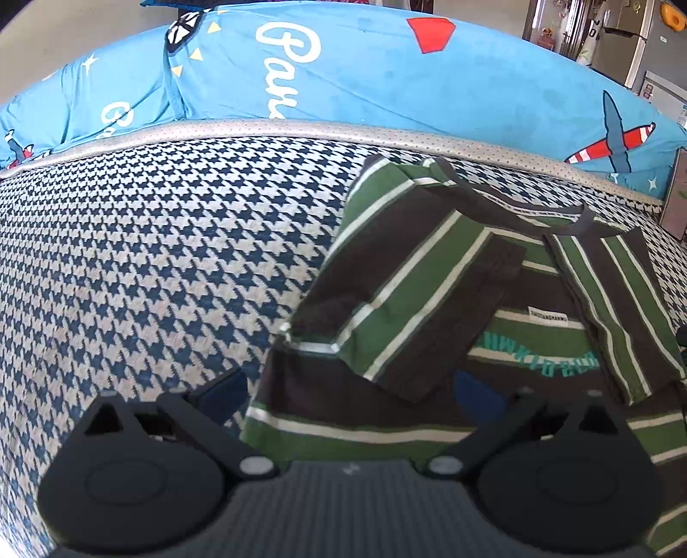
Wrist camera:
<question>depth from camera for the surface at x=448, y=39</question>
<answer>279 millimetres.</answer>
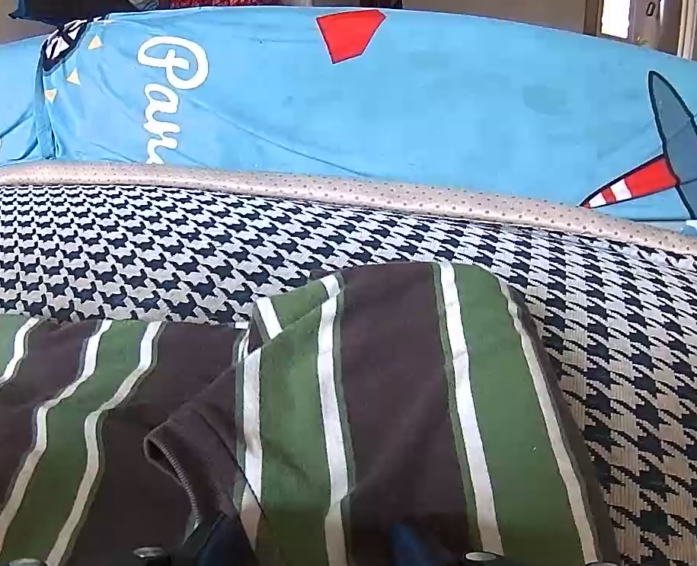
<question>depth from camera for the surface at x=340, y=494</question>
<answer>163 millimetres.</answer>
